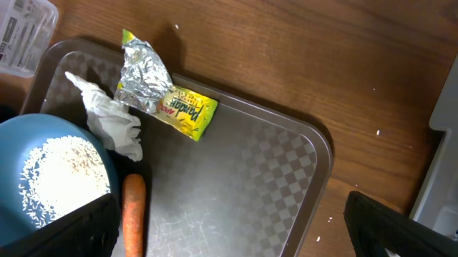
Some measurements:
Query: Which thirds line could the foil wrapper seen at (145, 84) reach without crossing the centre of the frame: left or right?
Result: Left.
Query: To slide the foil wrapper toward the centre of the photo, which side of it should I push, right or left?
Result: Left.
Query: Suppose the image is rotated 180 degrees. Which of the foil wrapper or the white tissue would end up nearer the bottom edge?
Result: The foil wrapper.
